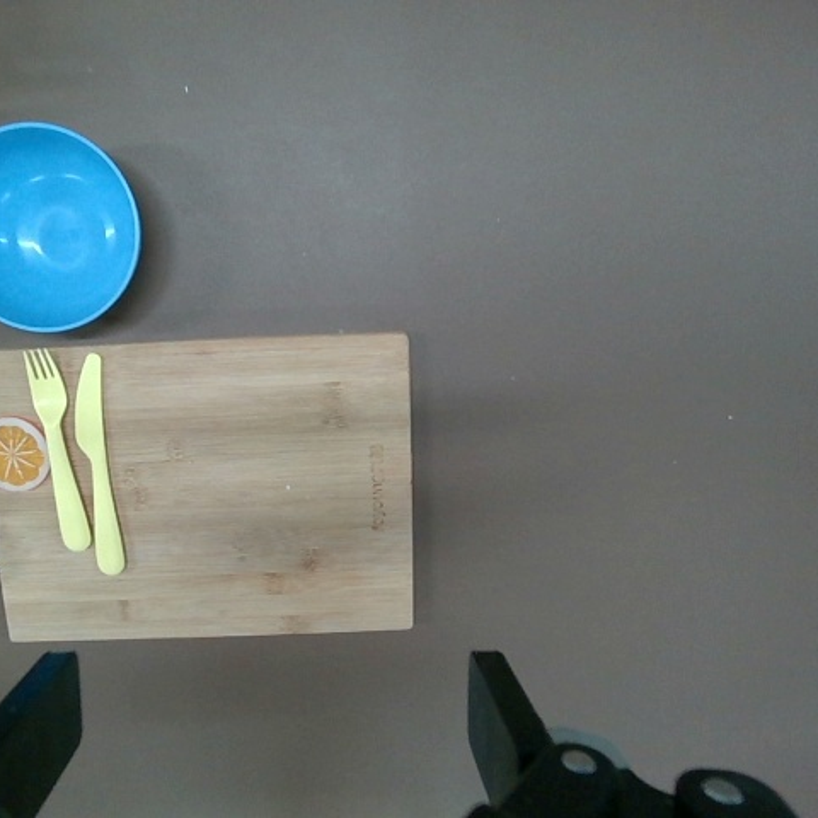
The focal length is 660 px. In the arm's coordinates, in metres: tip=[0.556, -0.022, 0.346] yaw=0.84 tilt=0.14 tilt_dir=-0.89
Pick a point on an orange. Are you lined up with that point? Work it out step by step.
Orange: at (11, 447)
Going straight down, the gripper lands at: (312, 399)
Error right in the image ≈ -0.230 m
Error up in the image ≈ -0.031 m
Image right, in the arm's axes = (cos(yaw), sin(yaw)) = (cos(0.84), sin(0.84)) = (0.667, 0.745)
Image up, in the arm's axes = (-sin(yaw), cos(yaw)) = (-0.745, 0.667)
Move = error right * image right + error up * image up = -0.230 * (0.667, 0.745) + (-0.031) * (-0.745, 0.667) = (-0.130, -0.192) m
New position = tip + move = (0.556, -0.022) + (-0.130, -0.192) = (0.426, -0.214) m
Length of the move = sqrt((-0.130)^2 + (-0.192)^2) = 0.232 m
Lined up (within 0.02 m)? 0.232 >= 0.02, so no
